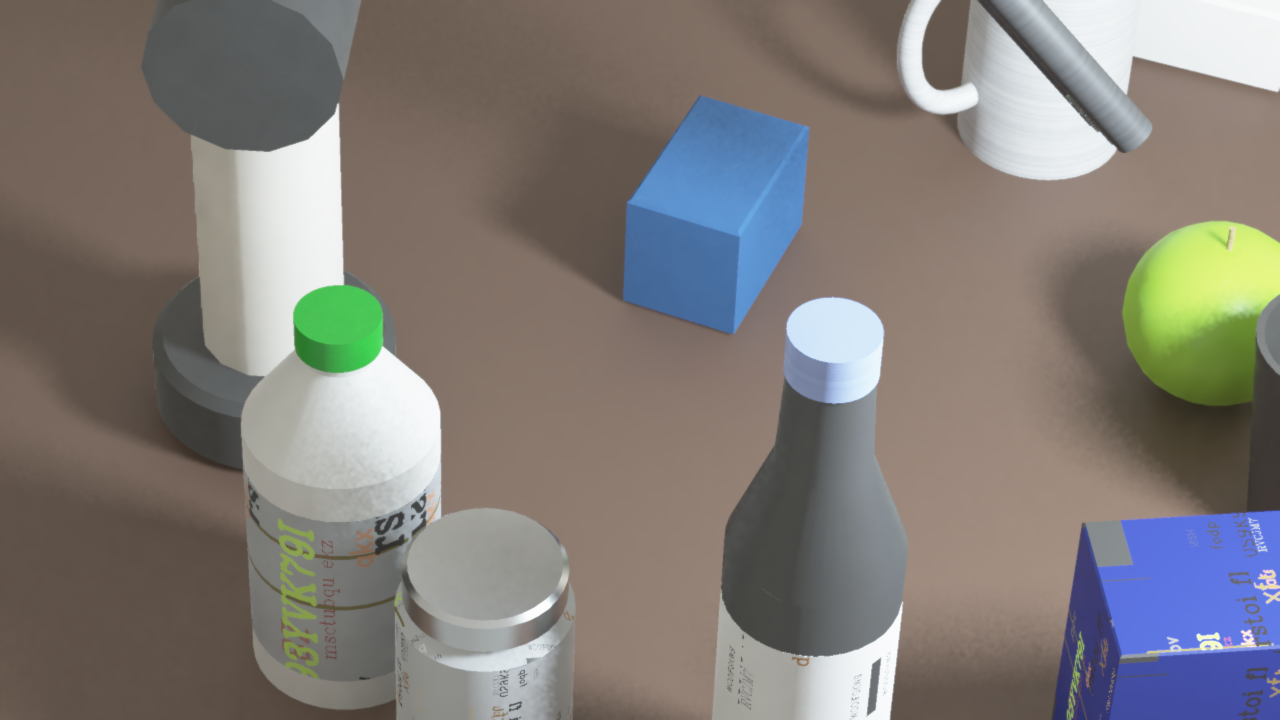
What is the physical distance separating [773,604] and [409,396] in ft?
0.52

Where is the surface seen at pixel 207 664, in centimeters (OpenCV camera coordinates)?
(-15.7, 11.0, 137.5)

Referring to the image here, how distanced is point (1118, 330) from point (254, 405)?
0.39 metres

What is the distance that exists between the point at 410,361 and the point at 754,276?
0.14m

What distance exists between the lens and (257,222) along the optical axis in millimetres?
1385

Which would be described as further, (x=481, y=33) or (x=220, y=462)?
(x=481, y=33)

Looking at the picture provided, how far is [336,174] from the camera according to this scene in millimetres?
1397

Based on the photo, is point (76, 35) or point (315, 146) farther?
point (76, 35)

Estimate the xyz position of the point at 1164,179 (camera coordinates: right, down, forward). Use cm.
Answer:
(22.0, -7.6, 159.3)

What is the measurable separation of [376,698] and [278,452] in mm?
118

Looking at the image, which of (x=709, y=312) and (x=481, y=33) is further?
(x=481, y=33)

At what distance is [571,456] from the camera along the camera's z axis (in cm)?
146.0

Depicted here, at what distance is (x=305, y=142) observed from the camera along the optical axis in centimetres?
136.6

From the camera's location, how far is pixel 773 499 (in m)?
1.21

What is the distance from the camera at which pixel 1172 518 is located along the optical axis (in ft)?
4.19

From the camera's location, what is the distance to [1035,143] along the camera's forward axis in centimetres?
157.8

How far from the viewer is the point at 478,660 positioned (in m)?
1.26
